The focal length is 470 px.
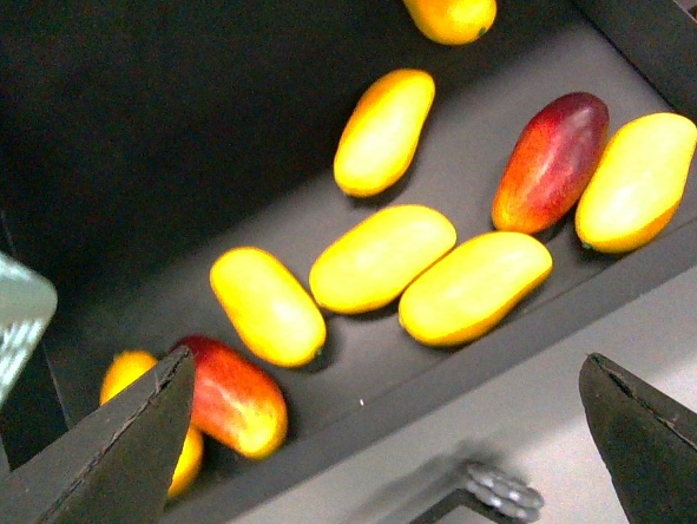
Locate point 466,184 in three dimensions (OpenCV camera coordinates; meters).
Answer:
(0.102, -0.067, 0.407)

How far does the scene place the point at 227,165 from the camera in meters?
0.46

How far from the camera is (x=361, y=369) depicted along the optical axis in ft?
1.25

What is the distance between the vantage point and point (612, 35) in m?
0.41

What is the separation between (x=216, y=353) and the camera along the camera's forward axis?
14.60 inches

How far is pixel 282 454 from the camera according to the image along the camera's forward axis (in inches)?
12.30

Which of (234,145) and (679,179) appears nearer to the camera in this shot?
(679,179)

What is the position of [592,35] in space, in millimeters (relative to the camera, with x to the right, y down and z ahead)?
(223, -206, 424)

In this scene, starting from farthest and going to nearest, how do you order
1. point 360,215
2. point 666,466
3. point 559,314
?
point 360,215 → point 559,314 → point 666,466

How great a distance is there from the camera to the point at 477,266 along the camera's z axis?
342mm

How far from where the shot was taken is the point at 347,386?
1.242 feet

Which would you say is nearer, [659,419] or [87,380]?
[659,419]

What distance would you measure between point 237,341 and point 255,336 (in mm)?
39

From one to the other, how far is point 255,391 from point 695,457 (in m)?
0.31

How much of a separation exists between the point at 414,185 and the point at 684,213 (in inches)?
8.39

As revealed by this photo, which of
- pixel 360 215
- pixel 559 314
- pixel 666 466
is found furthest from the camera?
pixel 360 215

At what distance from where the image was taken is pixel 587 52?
420 mm

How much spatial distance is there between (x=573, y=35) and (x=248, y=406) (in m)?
0.43

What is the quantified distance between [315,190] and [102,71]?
29.8 cm

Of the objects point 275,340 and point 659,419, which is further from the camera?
point 275,340

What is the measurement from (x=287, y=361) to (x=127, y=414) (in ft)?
0.97

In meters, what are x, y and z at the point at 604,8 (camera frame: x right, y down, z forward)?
(0.224, -0.221, 0.406)

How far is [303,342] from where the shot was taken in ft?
1.18
